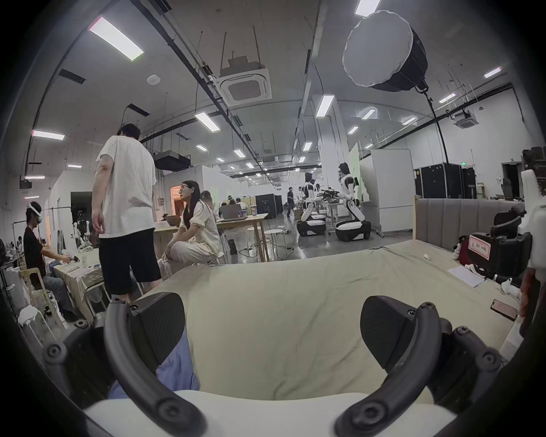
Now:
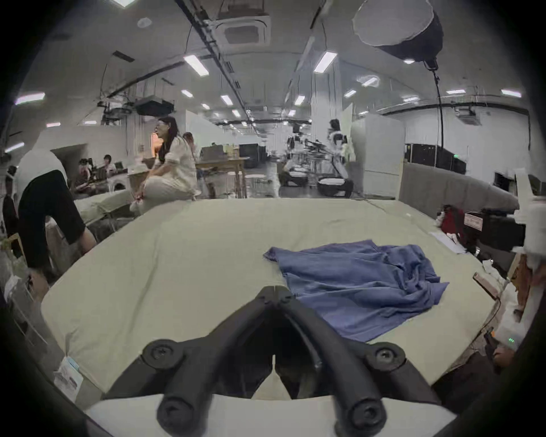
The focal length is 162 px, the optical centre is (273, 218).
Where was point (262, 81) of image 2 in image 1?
[269, 132]
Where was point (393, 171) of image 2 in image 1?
[406, 203]
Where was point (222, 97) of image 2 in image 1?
[234, 151]
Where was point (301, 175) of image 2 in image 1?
[319, 224]
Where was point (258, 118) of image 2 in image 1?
[271, 168]
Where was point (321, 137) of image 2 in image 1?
[333, 181]
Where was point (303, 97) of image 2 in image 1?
[310, 143]
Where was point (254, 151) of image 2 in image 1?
[271, 202]
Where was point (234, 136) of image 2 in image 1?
[249, 187]
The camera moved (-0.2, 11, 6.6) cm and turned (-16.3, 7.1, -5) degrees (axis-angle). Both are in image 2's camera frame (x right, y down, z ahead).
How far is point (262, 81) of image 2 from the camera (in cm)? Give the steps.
Match in image 1: (269, 132)
Lens distortion: too large to triangulate
Depth by eye ≈ 553.9 cm
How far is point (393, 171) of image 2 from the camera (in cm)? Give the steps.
Match in image 1: (406, 203)
Lens distortion: too large to triangulate
Depth by eye ≈ 271.3 cm
